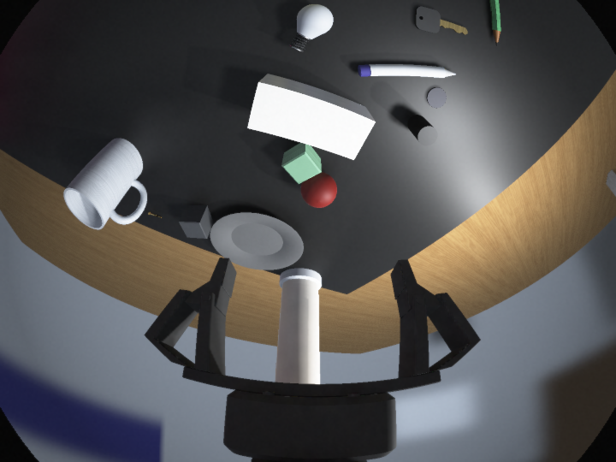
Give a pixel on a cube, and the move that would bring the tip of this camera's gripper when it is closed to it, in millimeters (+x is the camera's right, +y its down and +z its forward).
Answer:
(301, 162), offset (-10, -90, 97)

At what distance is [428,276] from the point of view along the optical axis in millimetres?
1778

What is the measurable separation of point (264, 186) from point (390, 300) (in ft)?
7.455

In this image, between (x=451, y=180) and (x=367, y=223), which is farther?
(x=367, y=223)

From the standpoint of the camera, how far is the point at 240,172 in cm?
26.2

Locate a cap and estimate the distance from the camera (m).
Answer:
(422,130), 0.180 m

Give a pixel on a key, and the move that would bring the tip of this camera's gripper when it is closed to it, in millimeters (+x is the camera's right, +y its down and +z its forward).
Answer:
(434, 21), offset (112, -211, -9)

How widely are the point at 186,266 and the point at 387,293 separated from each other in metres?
1.896

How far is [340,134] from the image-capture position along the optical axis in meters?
0.180

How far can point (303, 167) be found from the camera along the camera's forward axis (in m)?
0.222

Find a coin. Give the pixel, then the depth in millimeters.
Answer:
(436, 97), 174 millimeters

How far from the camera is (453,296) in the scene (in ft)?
7.315

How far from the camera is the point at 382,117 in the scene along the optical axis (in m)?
0.203

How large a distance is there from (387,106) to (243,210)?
236 mm

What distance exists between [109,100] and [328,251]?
0.416 m

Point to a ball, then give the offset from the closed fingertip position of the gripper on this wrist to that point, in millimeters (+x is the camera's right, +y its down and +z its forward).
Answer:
[319, 190], offset (9, -64, 114)

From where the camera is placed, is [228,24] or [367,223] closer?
[228,24]

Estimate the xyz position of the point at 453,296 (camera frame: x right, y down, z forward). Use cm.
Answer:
(178.4, 80.5, 222.7)

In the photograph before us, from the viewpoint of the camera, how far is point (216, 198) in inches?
11.65

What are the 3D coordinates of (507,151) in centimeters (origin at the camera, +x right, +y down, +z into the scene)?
(28.2, -11.3, 20.6)

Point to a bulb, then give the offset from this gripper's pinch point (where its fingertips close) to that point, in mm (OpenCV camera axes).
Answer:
(311,24), offset (0, -178, -5)

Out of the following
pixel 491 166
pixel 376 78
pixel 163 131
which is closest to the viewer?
pixel 376 78

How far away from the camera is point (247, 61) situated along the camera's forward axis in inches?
6.25
